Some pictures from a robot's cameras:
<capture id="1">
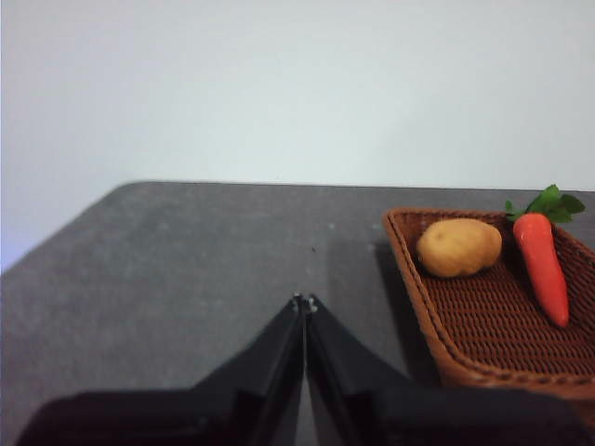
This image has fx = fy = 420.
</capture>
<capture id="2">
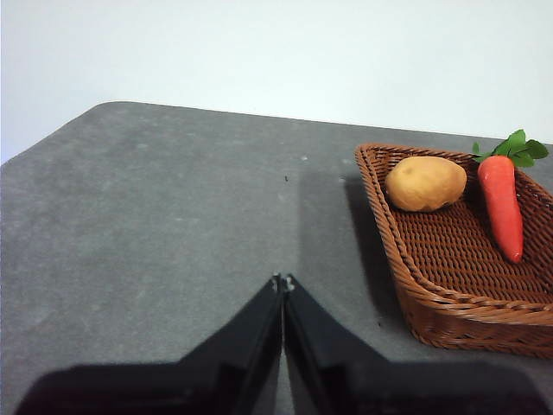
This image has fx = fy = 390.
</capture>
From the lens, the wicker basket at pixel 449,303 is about 9.4 inches away.
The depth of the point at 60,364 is 9.6 inches.
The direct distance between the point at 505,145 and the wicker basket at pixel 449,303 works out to 11.9 inches.
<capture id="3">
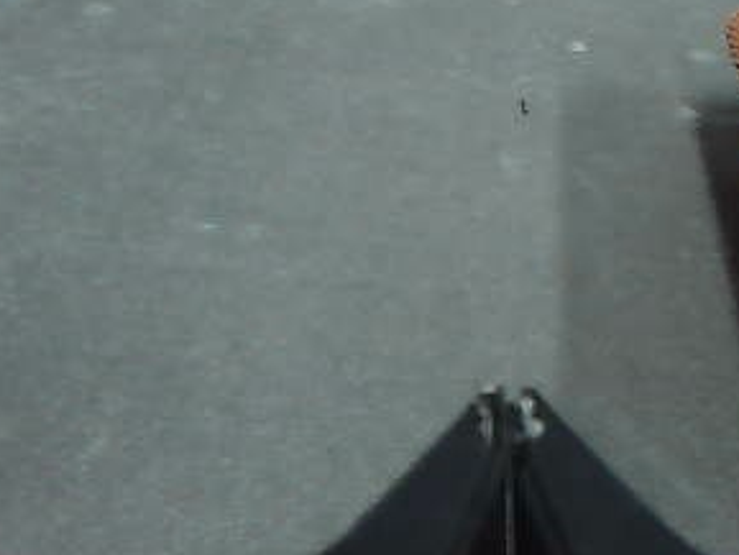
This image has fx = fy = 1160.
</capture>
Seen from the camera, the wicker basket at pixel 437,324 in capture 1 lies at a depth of 11.4 inches.
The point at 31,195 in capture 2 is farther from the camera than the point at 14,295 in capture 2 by 4.8 inches.
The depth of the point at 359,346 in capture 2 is 3.3 inches.
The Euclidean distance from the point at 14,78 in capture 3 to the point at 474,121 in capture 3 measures 7.5 inches.
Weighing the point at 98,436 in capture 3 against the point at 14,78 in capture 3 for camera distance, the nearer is the point at 98,436 in capture 3.
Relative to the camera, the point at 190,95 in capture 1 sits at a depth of 27.7 inches.
